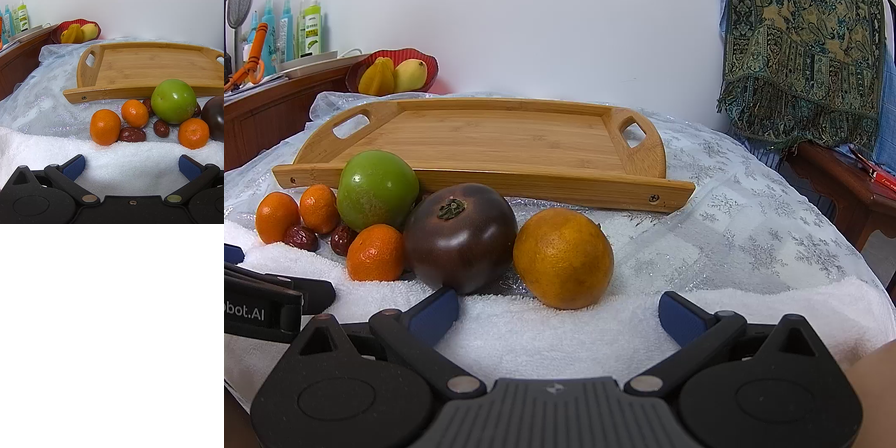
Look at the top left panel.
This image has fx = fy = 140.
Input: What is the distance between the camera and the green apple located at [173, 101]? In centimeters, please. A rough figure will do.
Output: 16 cm
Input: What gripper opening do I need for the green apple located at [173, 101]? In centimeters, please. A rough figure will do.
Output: 6 cm
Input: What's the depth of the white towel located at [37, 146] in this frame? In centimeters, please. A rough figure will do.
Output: 16 cm
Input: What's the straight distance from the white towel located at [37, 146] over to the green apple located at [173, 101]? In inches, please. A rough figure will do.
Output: 7 in
